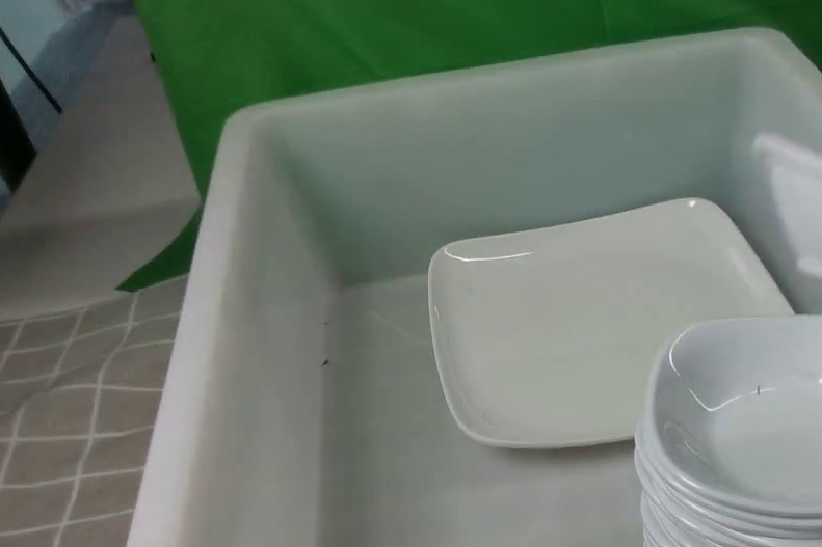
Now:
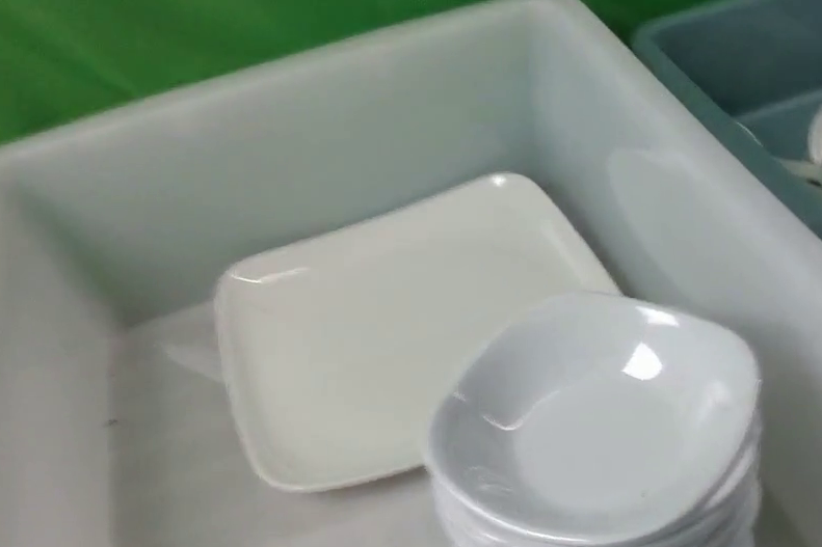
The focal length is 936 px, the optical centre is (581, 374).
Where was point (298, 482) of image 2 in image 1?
[490, 437]
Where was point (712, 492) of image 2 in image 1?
out of view
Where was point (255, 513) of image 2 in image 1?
[444, 460]
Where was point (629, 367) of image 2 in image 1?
out of view
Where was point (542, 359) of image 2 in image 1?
[746, 353]
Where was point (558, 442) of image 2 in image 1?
[752, 427]
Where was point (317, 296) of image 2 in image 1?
[515, 283]
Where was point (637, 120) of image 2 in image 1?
out of view
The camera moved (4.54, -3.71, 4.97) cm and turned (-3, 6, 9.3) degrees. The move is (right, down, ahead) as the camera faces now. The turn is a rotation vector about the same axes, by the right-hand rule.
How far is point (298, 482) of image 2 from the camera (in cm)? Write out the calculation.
Same point in image 1: (490, 437)
Lens distortion: small
With the camera's turn undone = (490, 437) rotated by (3, -6, -9.3) degrees = (398, 411)
Parallax in x = 398 − 298 = 100 px
Pixels from centre = 398 − 581 = -183 px
Depth = (focal length × move right − pixels from centre × move ahead) / parallax = (936 × 4.54 − (-183) × 4.97) / 100 = (4249.44 − (-909.51)) / 100 = 5158.95 / 100 = 51.6 cm
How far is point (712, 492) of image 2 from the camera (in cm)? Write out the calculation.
Same point in image 1: out of view, so can't triangulate
Depth ≈ 35.0 cm
